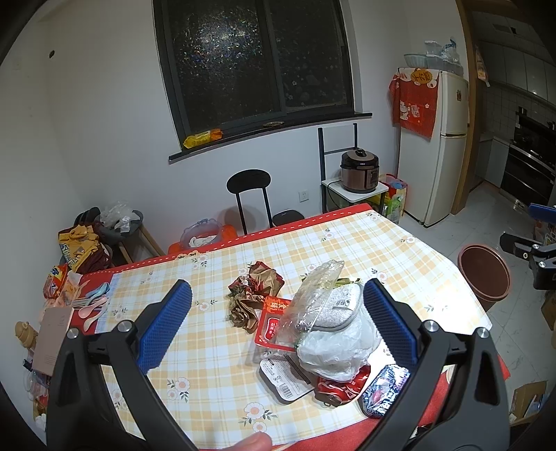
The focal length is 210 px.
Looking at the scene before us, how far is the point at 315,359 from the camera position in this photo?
27.3cm

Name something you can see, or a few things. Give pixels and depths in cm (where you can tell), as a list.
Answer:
- checked tablecloth (365, 250): 60.3 cm
- red packet (271, 321): 39.2 cm
- white fridge (434, 149): 127.7 cm
- clear plastic tray (312, 302)
- blue foil wrapper (385, 385): 27.3 cm
- black chair (249, 181): 117.1 cm

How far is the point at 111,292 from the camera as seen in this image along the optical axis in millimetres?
577

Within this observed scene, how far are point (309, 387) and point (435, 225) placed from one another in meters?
1.968

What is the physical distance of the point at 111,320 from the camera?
479mm

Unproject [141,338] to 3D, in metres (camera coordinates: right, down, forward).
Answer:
(-0.053, 0.045, 0.061)

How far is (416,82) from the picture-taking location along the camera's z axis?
44.70 inches

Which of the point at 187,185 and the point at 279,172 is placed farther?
the point at 279,172

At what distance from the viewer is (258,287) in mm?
499

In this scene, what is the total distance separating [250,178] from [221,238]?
16.72 inches

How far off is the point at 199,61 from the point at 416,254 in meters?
1.535

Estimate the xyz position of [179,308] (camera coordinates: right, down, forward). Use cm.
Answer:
(-5.1, 4.4, 9.5)

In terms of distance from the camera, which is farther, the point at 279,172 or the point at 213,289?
the point at 279,172

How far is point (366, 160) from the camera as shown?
1.305 m

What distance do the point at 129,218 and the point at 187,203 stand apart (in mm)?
438

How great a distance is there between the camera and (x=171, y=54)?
2.969 feet

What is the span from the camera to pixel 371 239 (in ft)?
2.087

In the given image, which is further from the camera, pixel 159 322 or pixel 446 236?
pixel 446 236
